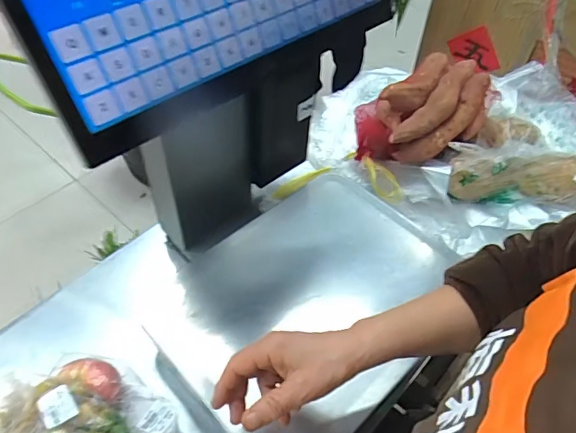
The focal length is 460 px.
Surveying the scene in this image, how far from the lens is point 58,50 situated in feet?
1.023

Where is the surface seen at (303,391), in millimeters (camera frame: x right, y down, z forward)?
(13, 148, 390)

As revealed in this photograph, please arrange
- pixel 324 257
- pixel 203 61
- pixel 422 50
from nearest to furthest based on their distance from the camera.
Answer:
1. pixel 203 61
2. pixel 324 257
3. pixel 422 50

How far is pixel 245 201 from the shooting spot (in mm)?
726

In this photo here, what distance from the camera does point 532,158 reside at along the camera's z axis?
76.4cm

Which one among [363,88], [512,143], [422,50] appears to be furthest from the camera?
[422,50]

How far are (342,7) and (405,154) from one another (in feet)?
1.231

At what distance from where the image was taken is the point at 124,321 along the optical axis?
2.348 feet

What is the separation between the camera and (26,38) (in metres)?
0.295

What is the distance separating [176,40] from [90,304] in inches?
18.73

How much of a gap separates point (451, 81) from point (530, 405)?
0.715 meters

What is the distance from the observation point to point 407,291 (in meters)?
0.631

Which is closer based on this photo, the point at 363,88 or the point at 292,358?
the point at 292,358

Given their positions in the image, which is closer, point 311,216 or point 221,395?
point 221,395

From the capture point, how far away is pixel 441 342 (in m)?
0.423

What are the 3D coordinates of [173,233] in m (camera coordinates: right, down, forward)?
(-0.177, 0.026, 0.712)

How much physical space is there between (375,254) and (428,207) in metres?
0.196

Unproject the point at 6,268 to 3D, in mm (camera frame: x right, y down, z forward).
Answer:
(-1019, 189, 1657)

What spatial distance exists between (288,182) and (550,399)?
0.614 meters

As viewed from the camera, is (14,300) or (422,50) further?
(422,50)

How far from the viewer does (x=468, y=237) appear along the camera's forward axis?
0.764 meters

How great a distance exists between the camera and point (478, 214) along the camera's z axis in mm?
786

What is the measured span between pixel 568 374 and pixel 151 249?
632 millimetres
